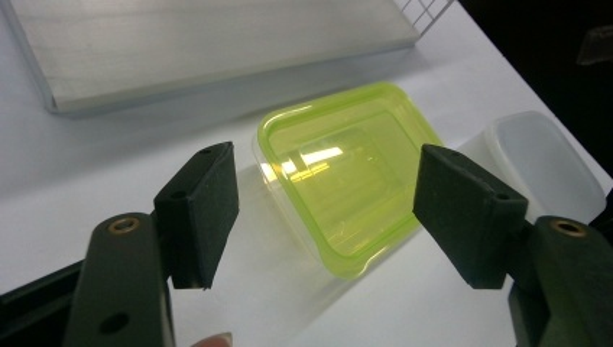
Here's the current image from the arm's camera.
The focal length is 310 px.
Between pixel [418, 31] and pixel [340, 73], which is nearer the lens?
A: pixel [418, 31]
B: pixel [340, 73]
B

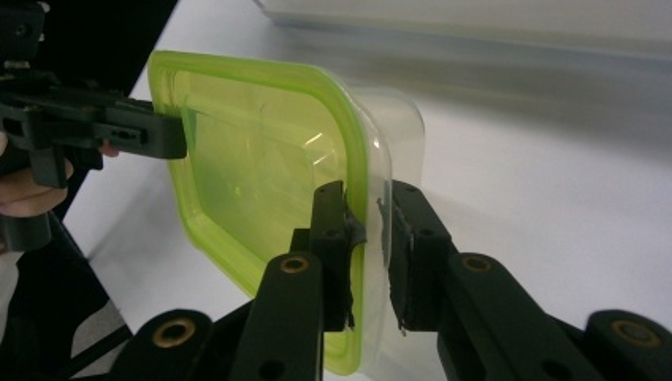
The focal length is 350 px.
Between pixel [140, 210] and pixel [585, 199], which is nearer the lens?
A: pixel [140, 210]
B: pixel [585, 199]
B

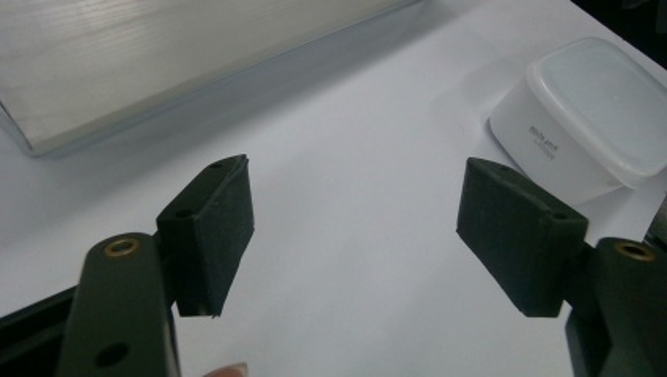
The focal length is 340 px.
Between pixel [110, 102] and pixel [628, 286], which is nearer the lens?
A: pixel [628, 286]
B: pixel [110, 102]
A

